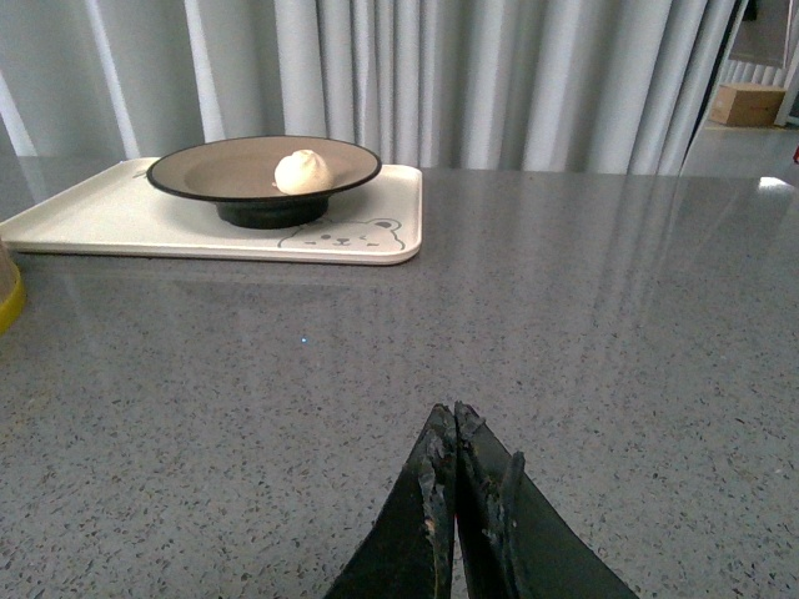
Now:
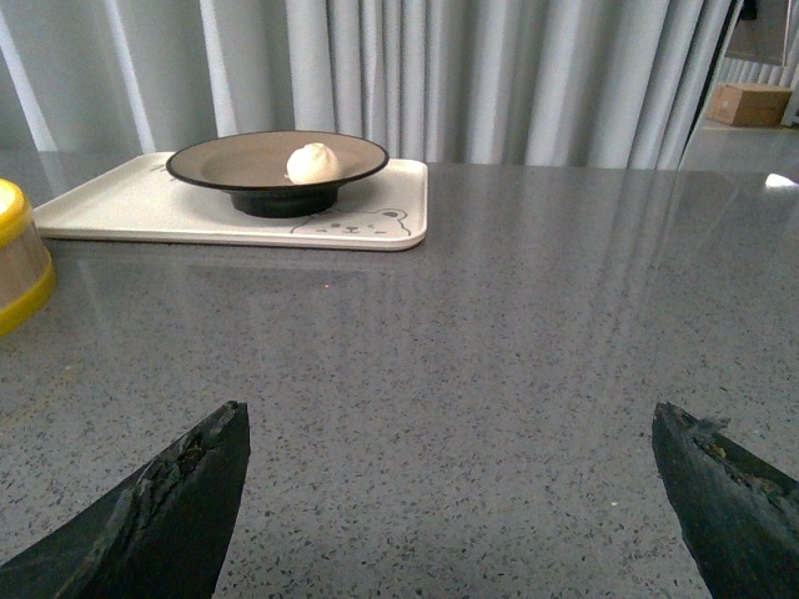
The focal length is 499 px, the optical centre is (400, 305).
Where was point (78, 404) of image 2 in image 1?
[39, 445]
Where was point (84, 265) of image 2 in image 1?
[56, 281]
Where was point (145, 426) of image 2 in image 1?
[112, 470]
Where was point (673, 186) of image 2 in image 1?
[674, 193]
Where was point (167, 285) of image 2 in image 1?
[145, 304]
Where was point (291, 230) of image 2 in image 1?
[279, 242]
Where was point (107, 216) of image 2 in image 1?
[86, 227]
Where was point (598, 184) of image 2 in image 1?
[598, 190]
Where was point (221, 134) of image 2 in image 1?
[208, 137]
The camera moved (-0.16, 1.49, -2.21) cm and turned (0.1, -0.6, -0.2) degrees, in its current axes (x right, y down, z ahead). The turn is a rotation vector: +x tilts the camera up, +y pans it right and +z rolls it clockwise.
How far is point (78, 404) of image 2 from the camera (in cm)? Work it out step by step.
In image 1: (39, 445)
Lens distortion: small
With the camera's turn undone = (39, 445) rotated by (-0.1, 0.6, 0.2) degrees = (46, 444)
Disparity in y = 444 − 404 = 40 px
Pixels from centre = 444 − 305 = 139 px
Depth = (focal length × move down − pixels from centre × move ahead) / disparity = (499 × 1.49 − 139 × (-2.21)) / 40 = (743.51 − (-307.19)) / 40 = 1050.7 / 40 = 26.3 cm
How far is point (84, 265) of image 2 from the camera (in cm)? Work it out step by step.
In image 1: (56, 281)
Lens distortion: small
With the camera's turn undone = (56, 281) rotated by (-0.1, 0.6, 0.2) degrees = (64, 281)
Disparity in x = 64 − 84 = -20 px
Pixels from centre = 64 − 400 = -336 px
Depth = (focal length × move right − pixels from centre × move ahead) / disparity = (499 × (-0.16) − (-336) × (-2.21)) / (-20) = (-79.84 − 742.56) / (-20) = -822.4 / (-20) = 41.1 cm
